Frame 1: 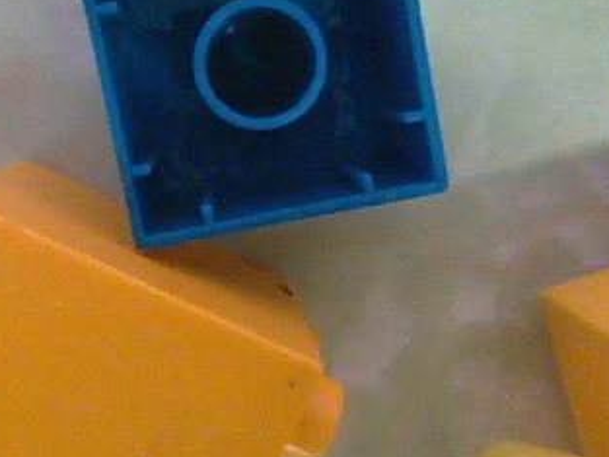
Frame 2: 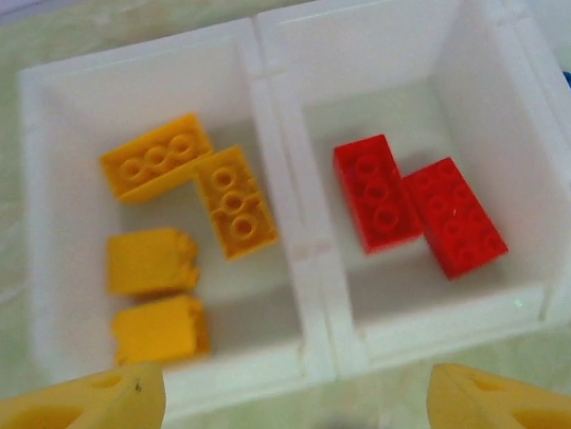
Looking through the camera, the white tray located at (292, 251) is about 17 cm away.
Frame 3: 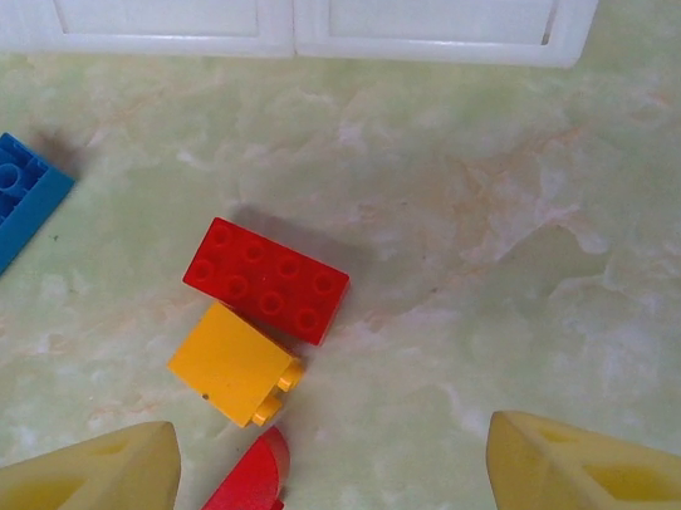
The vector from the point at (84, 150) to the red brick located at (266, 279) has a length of 12 cm.
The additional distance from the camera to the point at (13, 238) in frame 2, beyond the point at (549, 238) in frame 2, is 8 cm.
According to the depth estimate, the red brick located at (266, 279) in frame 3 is 20 cm from the camera.
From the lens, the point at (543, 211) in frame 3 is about 22 cm away.
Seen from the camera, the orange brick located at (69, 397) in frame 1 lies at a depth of 6 cm.
